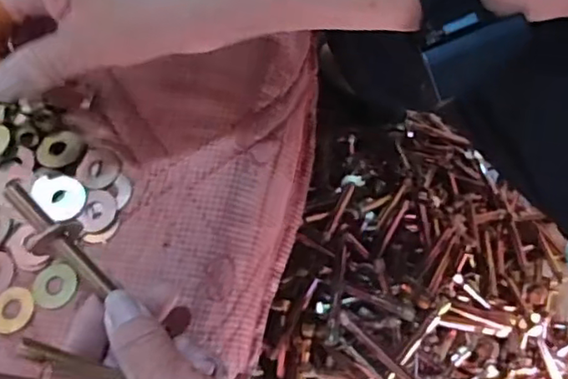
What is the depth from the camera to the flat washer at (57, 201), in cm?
34.6
